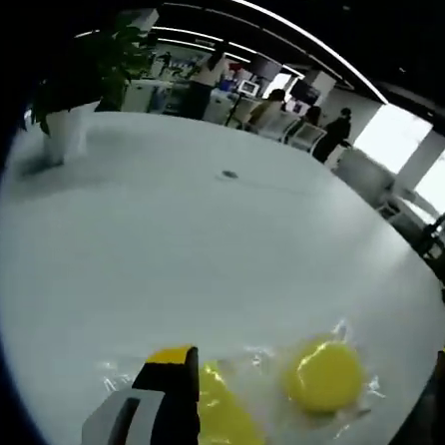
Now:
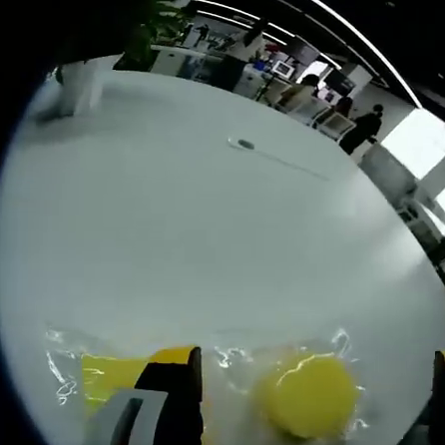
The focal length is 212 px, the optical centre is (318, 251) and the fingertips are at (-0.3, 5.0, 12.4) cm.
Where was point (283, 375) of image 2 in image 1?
[302, 362]
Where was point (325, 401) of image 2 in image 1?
[339, 378]
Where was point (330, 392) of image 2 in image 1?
[342, 370]
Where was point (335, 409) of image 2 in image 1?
[349, 387]
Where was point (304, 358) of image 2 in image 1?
[318, 346]
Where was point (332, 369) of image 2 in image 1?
[343, 353]
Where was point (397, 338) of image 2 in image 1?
[394, 324]
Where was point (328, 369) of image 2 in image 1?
[340, 353]
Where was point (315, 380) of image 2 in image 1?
[329, 364]
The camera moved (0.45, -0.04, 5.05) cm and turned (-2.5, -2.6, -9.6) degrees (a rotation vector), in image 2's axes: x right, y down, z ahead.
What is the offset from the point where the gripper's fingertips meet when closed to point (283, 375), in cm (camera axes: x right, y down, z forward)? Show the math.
In image 1: (302, 362)
Lens distortion: too large to triangulate
Depth by eye ≈ 13.6 cm
Right of the camera ≈ -2.5 cm
Down from the camera ≈ 9.1 cm
Offset = (right, down, depth) - fingertips = (-2.5, 9.1, 13.6) - (-0.3, 5.0, 12.4) = (-2.2, 4.1, 1.2) cm
Would closing now pinch that exact spot? no
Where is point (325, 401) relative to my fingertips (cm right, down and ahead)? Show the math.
In image 1: (339, 378)
Lens distortion: too large to triangulate
Depth by eye ≈ 13.3 cm
Right of the camera ≈ 0.6 cm
Down from the camera ≈ 11.5 cm
Offset = (right, down, depth) - fingertips = (0.6, 11.5, 13.3) - (-0.3, 5.0, 12.4) = (0.9, 6.5, 0.9) cm
Would closing now pinch that exact spot? no
